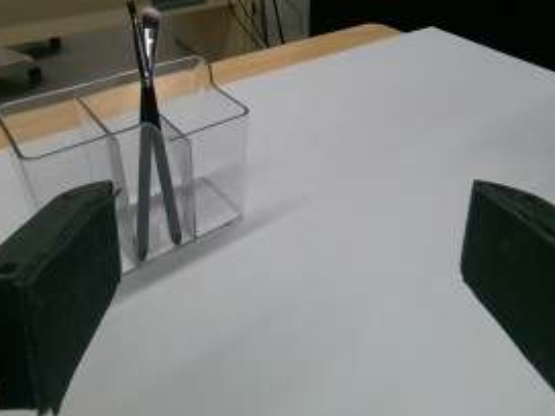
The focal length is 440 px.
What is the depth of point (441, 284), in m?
0.27
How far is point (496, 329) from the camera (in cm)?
24.9
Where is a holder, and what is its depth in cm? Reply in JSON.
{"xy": [84, 156], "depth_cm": 21.3}
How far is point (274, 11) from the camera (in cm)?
195.5
